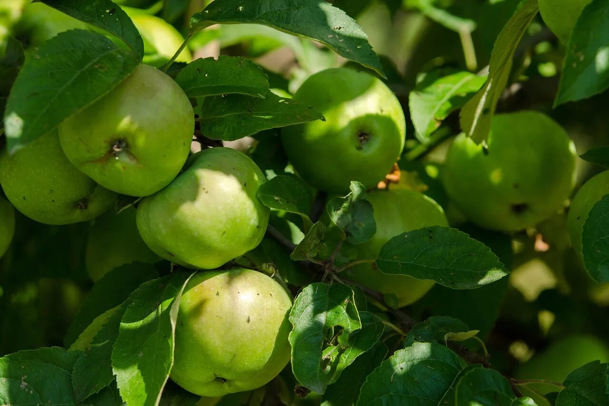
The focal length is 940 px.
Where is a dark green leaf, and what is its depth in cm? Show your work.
Location: (63, 82)
Endpoints: (5, 127), (114, 44)
Span in pixels = √((114 − 5)² + (127 − 44)²) = 137 px
Physical span ≈ 6.6 cm
Distance from the camera = focal length × physical span ÷ span in pixels = 940 × 6.6 ÷ 137 = 45.3 cm
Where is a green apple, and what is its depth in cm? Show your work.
Location: (132, 134)
Endpoints: (78, 169), (187, 99)
Span in pixels = √((187 − 78)² + (169 − 99)²) = 130 px
Physical span ≈ 6.6 cm
Distance from the camera = focal length × physical span ÷ span in pixels = 940 × 6.6 ÷ 130 = 47.7 cm
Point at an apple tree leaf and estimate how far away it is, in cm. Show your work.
Location: (441, 257)
Endpoints: (381, 249), (504, 267)
Span in pixels = √((504 − 381)² + (267 − 249)²) = 124 px
Physical span ≈ 7.4 cm
Distance from the camera = focal length × physical span ÷ span in pixels = 940 × 7.4 ÷ 124 = 56.1 cm
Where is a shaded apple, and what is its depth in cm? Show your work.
Location: (206, 210)
Endpoints: (150, 248), (261, 173)
Span in pixels = √((261 − 150)² + (248 − 173)²) = 134 px
Physical span ≈ 7.3 cm
Distance from the camera = focal length × physical span ÷ span in pixels = 940 × 7.3 ÷ 134 = 51.2 cm
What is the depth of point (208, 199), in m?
0.509
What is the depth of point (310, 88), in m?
0.646
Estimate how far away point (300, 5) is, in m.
0.552
